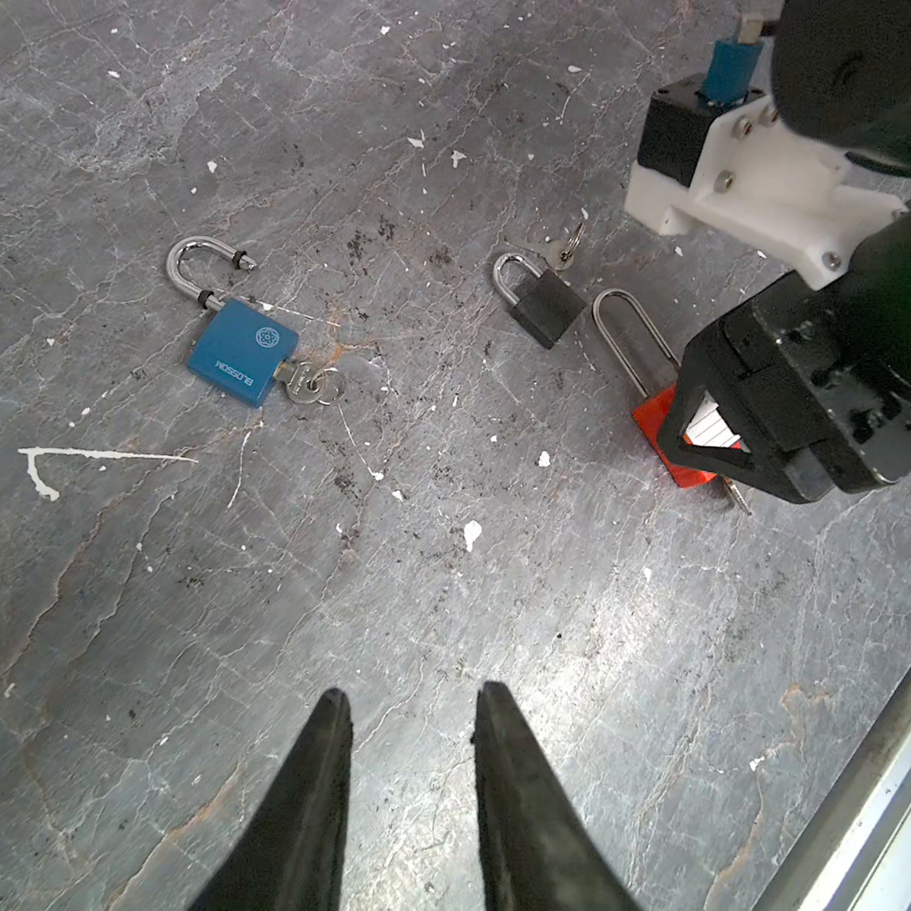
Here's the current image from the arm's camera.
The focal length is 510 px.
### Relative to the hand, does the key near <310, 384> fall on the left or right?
left

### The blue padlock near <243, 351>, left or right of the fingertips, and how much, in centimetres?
left by 7.2 centimetres

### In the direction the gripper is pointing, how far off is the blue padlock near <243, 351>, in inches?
approximately 6.1 inches

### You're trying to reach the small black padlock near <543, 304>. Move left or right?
right

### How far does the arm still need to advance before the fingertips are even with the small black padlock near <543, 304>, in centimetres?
approximately 20.2 centimetres

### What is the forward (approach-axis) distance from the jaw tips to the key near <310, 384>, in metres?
approximately 0.160 metres

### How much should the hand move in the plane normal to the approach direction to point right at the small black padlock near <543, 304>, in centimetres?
right by 7.0 centimetres and up by 2.4 centimetres

